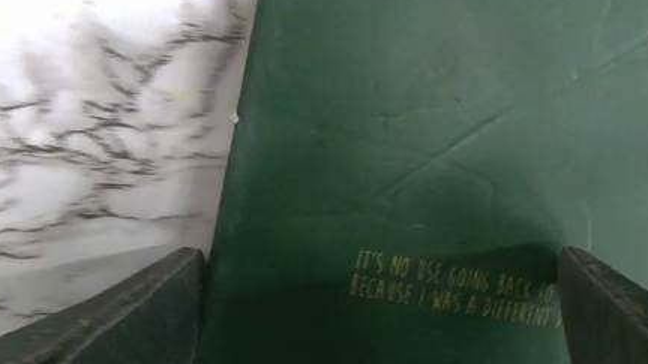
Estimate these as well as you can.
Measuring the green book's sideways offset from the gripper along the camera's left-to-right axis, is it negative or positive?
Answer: positive
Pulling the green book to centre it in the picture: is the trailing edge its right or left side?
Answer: right
